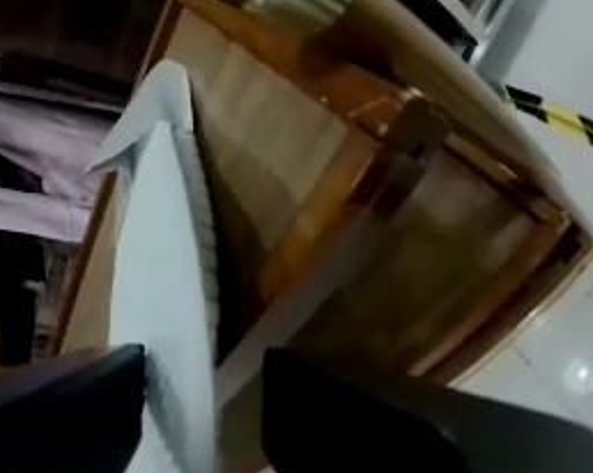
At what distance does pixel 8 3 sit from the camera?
0.722 ft

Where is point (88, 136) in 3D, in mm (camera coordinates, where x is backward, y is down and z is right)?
(-390, -128, -273)

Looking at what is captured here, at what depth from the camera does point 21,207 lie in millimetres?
449

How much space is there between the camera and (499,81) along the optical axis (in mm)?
685

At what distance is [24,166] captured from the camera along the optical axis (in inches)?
15.82

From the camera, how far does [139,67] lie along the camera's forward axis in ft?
1.133

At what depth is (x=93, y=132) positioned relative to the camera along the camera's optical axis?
393 millimetres

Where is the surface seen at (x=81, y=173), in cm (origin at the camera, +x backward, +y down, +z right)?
(-42.8, -8.4, -30.5)

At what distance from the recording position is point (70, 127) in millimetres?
378

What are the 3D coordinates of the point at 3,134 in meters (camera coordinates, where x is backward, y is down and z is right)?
(-0.336, -0.124, -0.379)

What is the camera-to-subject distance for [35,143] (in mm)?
360

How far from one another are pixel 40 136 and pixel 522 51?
901mm

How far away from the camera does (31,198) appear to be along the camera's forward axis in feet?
1.473
